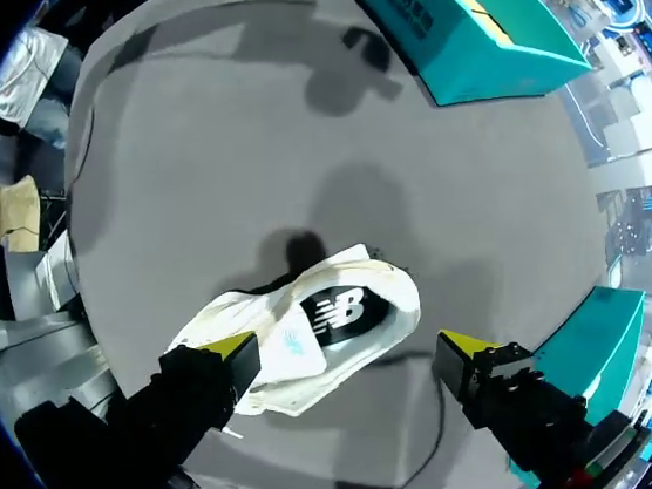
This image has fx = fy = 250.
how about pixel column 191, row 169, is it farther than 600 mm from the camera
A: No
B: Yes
A
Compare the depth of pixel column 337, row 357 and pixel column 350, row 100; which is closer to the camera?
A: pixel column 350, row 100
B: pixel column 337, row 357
B
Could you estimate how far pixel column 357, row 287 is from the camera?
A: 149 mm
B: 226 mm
B
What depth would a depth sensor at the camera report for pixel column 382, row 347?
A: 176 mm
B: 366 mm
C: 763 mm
A
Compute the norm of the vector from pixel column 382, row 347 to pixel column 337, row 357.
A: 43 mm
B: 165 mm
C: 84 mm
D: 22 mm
A
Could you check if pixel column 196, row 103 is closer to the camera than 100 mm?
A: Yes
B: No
B
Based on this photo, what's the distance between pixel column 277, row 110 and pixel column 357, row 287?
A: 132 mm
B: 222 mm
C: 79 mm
B
